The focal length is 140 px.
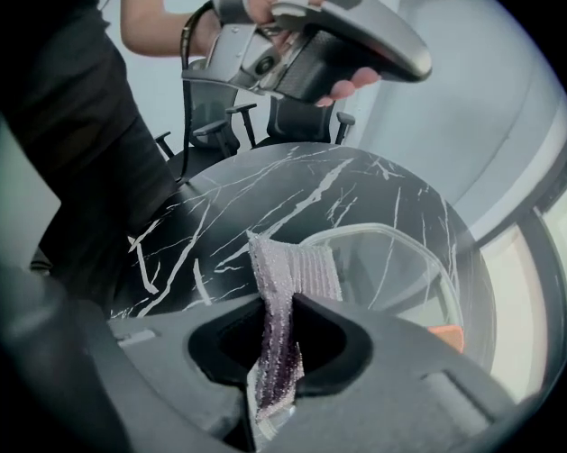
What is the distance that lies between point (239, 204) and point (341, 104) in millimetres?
975

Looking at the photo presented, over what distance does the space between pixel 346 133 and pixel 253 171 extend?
68.2 cm

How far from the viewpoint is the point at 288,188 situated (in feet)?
0.744

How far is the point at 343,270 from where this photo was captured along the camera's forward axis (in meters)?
0.150

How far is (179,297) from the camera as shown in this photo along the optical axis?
0.410 ft

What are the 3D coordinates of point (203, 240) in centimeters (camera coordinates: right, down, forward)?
(-10.8, 2.0, 16.7)

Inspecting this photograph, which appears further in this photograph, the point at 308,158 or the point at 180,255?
the point at 308,158

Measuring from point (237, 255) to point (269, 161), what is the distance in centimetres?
21.3

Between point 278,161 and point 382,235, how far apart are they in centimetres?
24.5

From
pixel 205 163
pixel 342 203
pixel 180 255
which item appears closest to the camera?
pixel 180 255

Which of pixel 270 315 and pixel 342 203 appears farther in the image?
pixel 342 203

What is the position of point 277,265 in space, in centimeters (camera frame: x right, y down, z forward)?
(-0.5, 3.1, 10.7)

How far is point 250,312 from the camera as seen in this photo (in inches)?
2.88

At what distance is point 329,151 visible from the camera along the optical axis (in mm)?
324

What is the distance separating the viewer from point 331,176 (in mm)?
256

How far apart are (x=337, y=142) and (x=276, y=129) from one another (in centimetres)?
49.4

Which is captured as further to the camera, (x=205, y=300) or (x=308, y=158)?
(x=308, y=158)

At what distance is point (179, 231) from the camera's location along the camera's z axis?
174mm

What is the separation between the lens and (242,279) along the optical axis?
0.469 feet

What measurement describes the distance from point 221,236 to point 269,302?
0.117 metres

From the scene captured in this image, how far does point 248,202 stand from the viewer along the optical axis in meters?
0.207

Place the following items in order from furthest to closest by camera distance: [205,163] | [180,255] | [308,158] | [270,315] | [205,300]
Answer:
1. [205,163]
2. [308,158]
3. [180,255]
4. [205,300]
5. [270,315]

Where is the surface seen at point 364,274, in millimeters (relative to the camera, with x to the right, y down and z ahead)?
(100, 59, 147)
